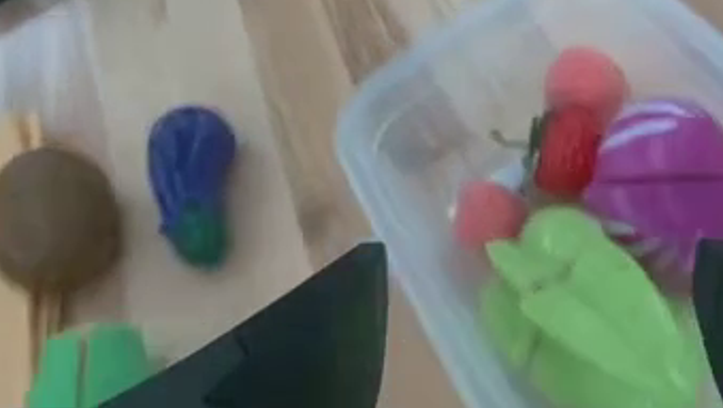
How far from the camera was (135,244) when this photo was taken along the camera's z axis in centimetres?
34.5

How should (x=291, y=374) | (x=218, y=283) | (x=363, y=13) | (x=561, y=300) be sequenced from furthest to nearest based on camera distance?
1. (x=363, y=13)
2. (x=218, y=283)
3. (x=561, y=300)
4. (x=291, y=374)

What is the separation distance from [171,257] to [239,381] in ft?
0.896

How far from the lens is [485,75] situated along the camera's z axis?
296 mm

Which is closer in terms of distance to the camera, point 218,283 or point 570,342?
point 570,342

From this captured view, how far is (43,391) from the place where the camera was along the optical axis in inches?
10.57

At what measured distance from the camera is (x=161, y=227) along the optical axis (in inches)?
12.33

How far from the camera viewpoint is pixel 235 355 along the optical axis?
0.238 ft

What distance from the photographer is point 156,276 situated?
330 millimetres

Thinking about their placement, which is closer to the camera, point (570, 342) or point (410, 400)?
point (570, 342)

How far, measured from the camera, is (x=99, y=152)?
387mm

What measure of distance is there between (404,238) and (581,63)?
0.096 m

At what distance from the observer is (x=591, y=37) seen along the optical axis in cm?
28.1

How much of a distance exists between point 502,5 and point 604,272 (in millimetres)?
106

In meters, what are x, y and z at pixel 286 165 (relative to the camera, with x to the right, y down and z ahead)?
(-0.032, -0.018, 0.325)

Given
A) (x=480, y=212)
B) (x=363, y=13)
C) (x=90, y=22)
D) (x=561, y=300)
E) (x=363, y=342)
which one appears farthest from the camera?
(x=90, y=22)

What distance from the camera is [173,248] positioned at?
31.3 centimetres

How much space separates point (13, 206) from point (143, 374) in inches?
4.03

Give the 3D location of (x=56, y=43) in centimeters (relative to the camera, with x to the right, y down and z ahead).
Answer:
(-18.3, -9.9, 45.1)

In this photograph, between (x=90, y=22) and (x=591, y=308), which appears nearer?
(x=591, y=308)

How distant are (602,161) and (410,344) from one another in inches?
3.97

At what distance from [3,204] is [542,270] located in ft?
0.793

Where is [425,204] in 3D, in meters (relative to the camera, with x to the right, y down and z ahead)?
(0.027, 0.000, 0.282)
